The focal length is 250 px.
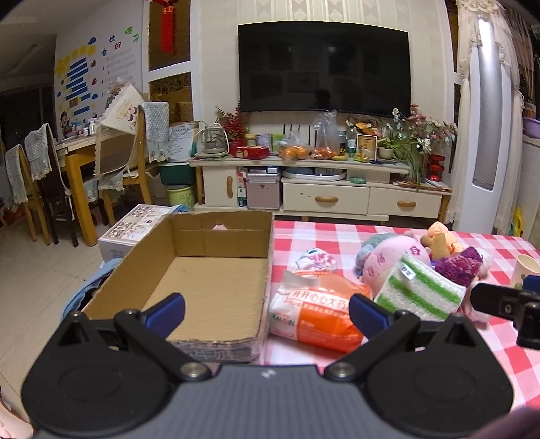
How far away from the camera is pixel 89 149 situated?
124.5 cm

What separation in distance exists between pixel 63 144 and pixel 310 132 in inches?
63.39

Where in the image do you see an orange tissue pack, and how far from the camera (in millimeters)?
(321, 312), 270 millimeters

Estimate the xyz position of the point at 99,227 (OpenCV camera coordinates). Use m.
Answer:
(-1.306, -0.073, 1.635)

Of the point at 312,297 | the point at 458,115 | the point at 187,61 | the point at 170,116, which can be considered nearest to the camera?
the point at 312,297

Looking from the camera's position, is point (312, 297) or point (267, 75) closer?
point (312, 297)

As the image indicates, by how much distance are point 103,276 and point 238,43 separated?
1.625 m

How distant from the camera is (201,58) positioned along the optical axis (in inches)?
55.87

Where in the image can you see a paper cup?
(525,270)

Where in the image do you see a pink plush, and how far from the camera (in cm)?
(392, 260), 32.1 cm

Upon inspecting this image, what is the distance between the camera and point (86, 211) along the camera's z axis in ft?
4.369

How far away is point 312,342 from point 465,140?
5.166ft

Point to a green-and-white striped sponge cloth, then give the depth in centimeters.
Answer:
(422,290), 28.2 centimeters

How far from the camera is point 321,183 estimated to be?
4.617 ft

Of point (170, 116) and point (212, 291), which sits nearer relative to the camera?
point (212, 291)

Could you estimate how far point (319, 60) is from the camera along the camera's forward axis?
1.285 m

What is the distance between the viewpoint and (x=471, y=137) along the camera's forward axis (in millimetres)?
1056

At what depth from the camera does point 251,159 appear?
1.421 meters

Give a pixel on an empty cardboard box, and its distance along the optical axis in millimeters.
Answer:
(216, 290), 405 millimeters

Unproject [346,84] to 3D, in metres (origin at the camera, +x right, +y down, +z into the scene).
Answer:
(0.492, -0.963, 1.331)

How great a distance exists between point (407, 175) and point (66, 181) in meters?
2.190

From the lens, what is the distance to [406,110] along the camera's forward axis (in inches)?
52.04
